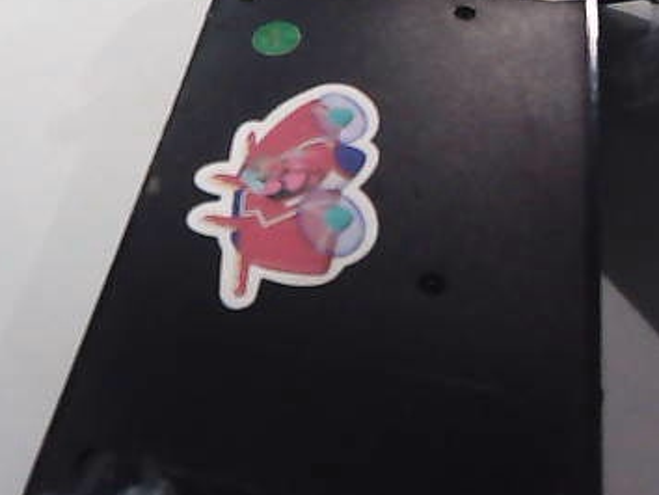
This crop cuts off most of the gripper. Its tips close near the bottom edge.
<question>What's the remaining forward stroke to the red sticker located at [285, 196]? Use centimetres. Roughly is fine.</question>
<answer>6 centimetres or so.</answer>
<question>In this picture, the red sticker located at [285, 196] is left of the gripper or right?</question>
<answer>Pretty sure it's right.</answer>
